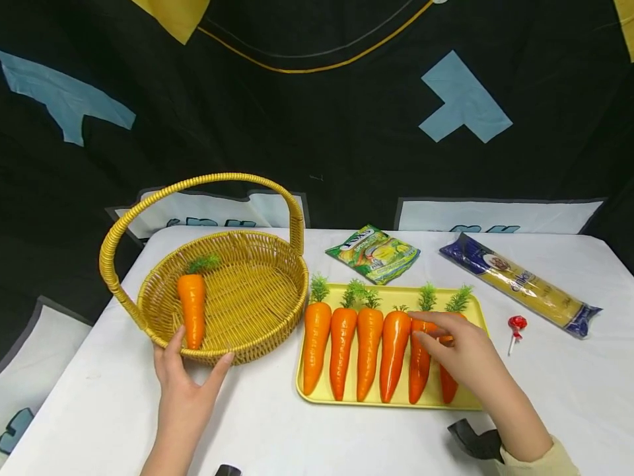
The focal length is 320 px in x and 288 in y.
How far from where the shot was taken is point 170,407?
0.399m

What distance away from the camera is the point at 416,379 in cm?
45.2

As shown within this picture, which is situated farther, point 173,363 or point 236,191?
point 236,191

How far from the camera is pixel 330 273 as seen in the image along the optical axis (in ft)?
2.050

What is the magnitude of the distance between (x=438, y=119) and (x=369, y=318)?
365mm

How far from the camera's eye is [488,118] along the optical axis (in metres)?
0.473

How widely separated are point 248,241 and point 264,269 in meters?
0.066

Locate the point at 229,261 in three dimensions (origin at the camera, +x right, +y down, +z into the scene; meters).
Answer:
(-0.166, 0.050, 0.640)

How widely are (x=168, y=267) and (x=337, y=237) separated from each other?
32.1cm

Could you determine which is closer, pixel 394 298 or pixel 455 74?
pixel 455 74

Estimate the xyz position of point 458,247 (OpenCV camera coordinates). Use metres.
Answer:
(0.289, 0.022, 0.629)

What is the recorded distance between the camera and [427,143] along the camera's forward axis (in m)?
0.520

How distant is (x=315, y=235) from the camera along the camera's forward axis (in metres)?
0.731

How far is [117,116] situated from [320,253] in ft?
1.363

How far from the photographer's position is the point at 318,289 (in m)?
0.568

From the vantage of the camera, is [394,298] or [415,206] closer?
[394,298]

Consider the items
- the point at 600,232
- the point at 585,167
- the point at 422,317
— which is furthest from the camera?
the point at 600,232

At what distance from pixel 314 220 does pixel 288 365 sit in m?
0.336

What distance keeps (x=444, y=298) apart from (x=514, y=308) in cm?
12.4

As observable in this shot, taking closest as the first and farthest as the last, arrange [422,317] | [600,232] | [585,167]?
1. [422,317]
2. [585,167]
3. [600,232]

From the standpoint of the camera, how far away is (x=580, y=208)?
1.996ft

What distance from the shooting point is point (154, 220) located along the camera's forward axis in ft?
2.354

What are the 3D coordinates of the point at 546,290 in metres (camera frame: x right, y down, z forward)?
(0.413, 0.106, 0.539)
